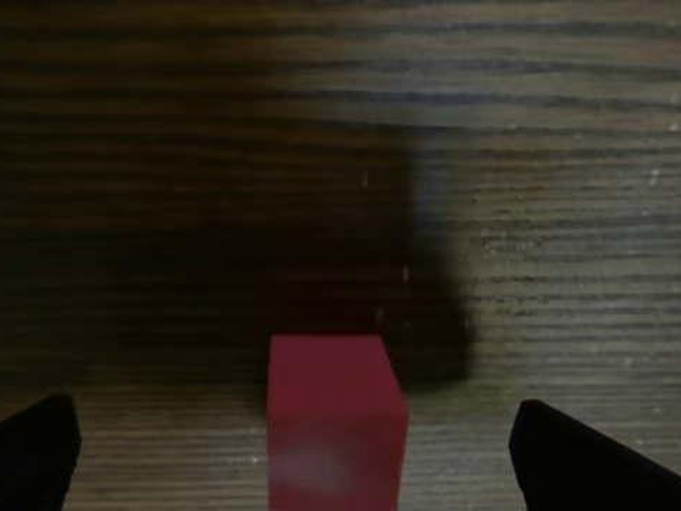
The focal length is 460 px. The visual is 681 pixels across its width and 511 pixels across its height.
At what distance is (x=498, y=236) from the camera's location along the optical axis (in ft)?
0.337

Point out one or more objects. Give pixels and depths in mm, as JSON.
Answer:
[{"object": "pink cube", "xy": [334, 416], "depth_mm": 81}]

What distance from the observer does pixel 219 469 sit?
11.6cm

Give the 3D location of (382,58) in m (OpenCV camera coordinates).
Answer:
(0.008, -0.037, 0.088)

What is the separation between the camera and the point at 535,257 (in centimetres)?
10.5

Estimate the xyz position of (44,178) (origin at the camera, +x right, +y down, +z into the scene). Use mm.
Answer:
(-60, -16, 87)

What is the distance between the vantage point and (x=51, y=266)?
9.4cm

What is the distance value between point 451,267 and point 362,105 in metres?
0.040

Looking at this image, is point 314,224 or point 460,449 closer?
point 314,224

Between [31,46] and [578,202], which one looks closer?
[31,46]

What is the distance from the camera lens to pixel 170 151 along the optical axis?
8.9 cm

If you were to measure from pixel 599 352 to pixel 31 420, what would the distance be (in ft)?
0.406

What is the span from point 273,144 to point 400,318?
0.048 metres

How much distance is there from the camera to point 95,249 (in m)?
0.093

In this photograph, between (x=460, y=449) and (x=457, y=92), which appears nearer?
(x=457, y=92)

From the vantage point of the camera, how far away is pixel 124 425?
4.29 inches

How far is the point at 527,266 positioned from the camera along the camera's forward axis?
0.106m

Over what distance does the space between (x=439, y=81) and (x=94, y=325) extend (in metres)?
0.090
